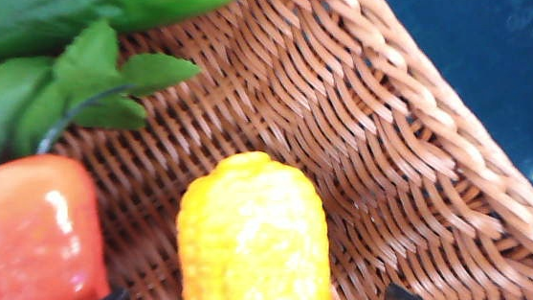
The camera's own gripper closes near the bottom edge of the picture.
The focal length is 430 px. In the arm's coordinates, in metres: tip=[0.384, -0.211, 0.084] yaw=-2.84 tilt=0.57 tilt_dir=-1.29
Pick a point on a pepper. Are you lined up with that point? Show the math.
Pepper: pixel (27, 219)
Going straight down, the gripper lands at: (262, 297)
Offset right in the picture: about -0.069 m
Offset up in the picture: about 0.024 m
Picture right, in the arm's axes = (cos(yaw), sin(yaw)) = (cos(-2.84), sin(-2.84)) = (-0.955, -0.297)
Picture up, in the arm's axes = (-sin(yaw), cos(yaw)) = (0.297, -0.955)
Move = offset right * picture right + offset up * picture up = -0.069 * (-0.955, -0.297) + 0.024 * (0.297, -0.955) = (0.073, -0.002) m
New position = tip + move = (0.384, -0.211) + (0.073, -0.002) = (0.457, -0.213) m
Length of the move = sqrt(0.073^2 + (-0.002)^2) = 0.073 m
Lined up (within 0.02 m)? 0.073 >= 0.02, so no
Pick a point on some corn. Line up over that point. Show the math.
Corn: pixel (253, 236)
Going straight down, the gripper lands at: (262, 297)
Offset right in the picture: about -0.003 m
Offset up in the picture: about 0.017 m
Picture right, in the arm's axes = (cos(yaw), sin(yaw)) = (cos(-2.84), sin(-2.84)) = (-0.955, -0.297)
Picture up, in the arm's axes = (-sin(yaw), cos(yaw)) = (0.297, -0.955)
Move = offset right * picture right + offset up * picture up = -0.003 * (-0.955, -0.297) + 0.017 * (0.297, -0.955) = (0.008, -0.015) m
New position = tip + move = (0.384, -0.211) + (0.008, -0.015) = (0.392, -0.226) m
Length of the move = sqrt(0.008^2 + (-0.015)^2) = 0.017 m
Lined up to begin with (within 0.02 m)? 0.017 < 0.02, so yes
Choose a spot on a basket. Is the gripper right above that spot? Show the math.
Basket: pixel (314, 80)
Going straight down, the gripper lands at: (262, 297)
Offset right in the picture: about 0.019 m
Offset up in the picture: about 0.075 m
Picture right, in the arm's axes = (cos(yaw), sin(yaw)) = (cos(-2.84), sin(-2.84)) = (-0.955, -0.297)
Picture up, in the arm's axes = (-sin(yaw), cos(yaw)) = (0.297, -0.955)
Move = offset right * picture right + offset up * picture up = 0.019 * (-0.955, -0.297) + 0.075 * (0.297, -0.955) = (0.004, -0.077) m
New position = tip + move = (0.384, -0.211) + (0.004, -0.077) = (0.388, -0.288) m
Length of the move = sqrt(0.004^2 + (-0.077)^2) = 0.077 m
Lined up (within 0.02 m)? 0.077 >= 0.02, so no
